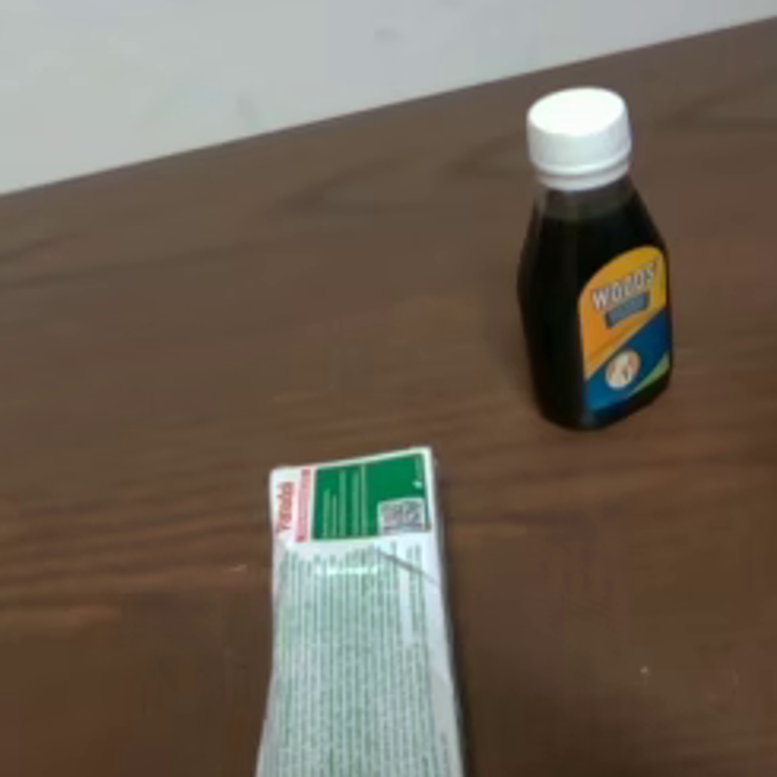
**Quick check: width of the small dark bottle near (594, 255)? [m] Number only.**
0.044

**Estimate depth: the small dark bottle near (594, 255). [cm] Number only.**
31.5

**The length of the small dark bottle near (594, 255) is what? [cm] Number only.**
11.2

